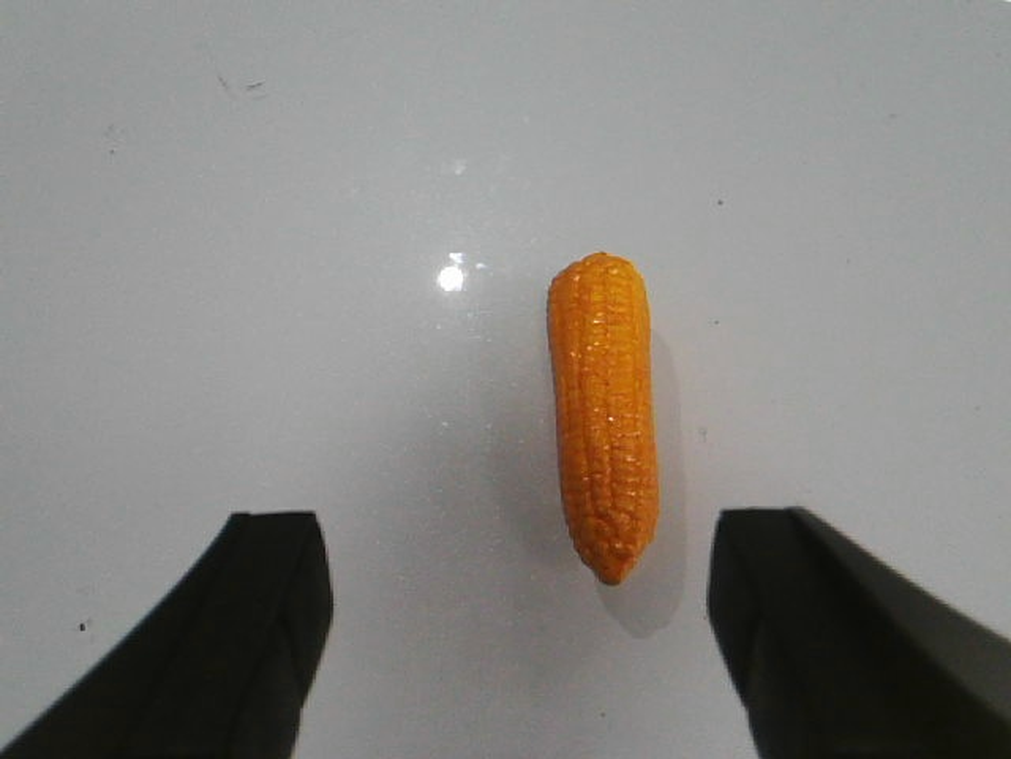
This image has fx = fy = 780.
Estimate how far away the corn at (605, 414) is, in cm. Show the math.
True size ≈ 13.4 cm
Edges: (593, 255), (618, 583)
Size in the image = √((618 - 593)² + (583 - 255)²) = 329 px
Distance = focal length · true size / size in the image = 780 · 13.4 / 329 = 31.8 cm
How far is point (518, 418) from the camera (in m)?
0.35
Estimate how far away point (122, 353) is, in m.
0.40
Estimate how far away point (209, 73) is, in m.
0.48
